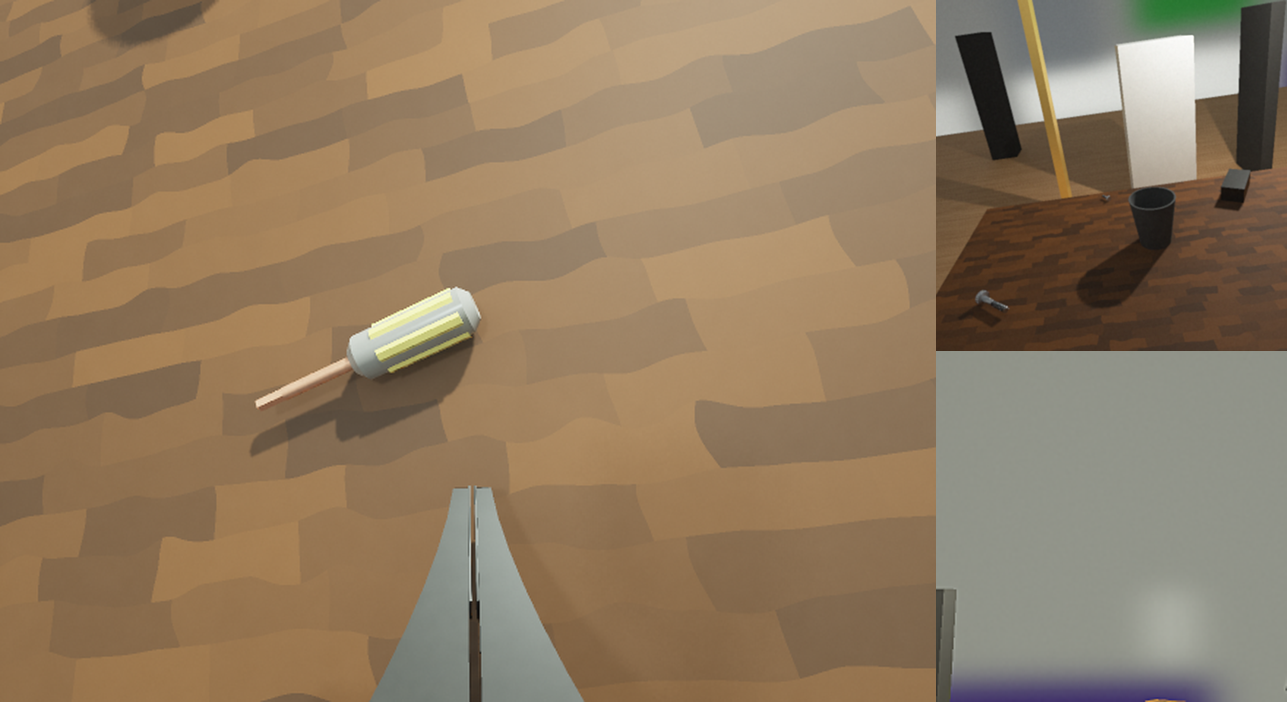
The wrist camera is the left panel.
Input: Give me the side offset to the screwdriver at [395, 342], measured from the fingertips. [m]
Output: left 0.023 m
Input: If the hand keeps moving straight where it points, how far until the fingertips are level with the screwdriver at [395, 342], in m?
Output: ~0.036 m
